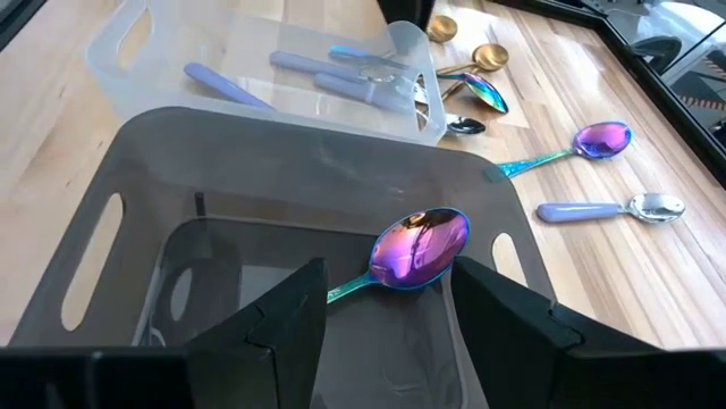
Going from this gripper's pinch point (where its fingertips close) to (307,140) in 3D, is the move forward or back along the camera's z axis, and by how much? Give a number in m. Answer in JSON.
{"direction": "forward", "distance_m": 0.084}

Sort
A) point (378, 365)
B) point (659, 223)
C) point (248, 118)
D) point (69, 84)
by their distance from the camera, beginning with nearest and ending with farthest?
point (248, 118)
point (378, 365)
point (69, 84)
point (659, 223)

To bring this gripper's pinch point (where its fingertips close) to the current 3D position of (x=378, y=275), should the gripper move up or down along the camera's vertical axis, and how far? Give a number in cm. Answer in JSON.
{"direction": "down", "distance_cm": 2.1}

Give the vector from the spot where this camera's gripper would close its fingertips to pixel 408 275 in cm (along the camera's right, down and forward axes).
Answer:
(1.7, 2.0, 10.0)

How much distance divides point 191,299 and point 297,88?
208 mm

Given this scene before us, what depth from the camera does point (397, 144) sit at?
200 millimetres

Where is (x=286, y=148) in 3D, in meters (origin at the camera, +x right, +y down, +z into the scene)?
(-0.039, -0.031, 0.196)

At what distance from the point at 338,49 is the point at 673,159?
16.54 inches

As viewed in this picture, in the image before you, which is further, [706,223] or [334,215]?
[706,223]

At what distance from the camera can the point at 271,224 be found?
0.238m

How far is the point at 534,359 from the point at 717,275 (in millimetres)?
401

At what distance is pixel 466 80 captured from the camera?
388 mm

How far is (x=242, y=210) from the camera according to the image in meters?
0.230

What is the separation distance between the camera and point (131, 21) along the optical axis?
21.5cm

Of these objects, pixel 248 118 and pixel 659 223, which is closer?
pixel 248 118

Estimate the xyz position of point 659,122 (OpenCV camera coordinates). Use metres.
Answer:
(0.406, -0.115, 0.493)

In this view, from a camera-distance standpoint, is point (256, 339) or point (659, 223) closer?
point (256, 339)

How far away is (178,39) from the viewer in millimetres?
326

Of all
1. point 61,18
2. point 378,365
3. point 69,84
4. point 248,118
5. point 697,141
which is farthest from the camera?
point 697,141

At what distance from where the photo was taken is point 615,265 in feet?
1.005

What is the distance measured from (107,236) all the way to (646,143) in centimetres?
55.1

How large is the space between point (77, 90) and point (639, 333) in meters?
0.447

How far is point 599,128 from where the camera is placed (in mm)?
389

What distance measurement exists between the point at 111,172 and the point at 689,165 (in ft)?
1.920

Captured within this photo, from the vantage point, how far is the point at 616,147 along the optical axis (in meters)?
0.378

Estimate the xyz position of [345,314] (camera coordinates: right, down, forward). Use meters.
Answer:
(-0.009, 0.063, 0.216)

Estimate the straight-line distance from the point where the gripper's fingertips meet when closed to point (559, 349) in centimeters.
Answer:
5.4
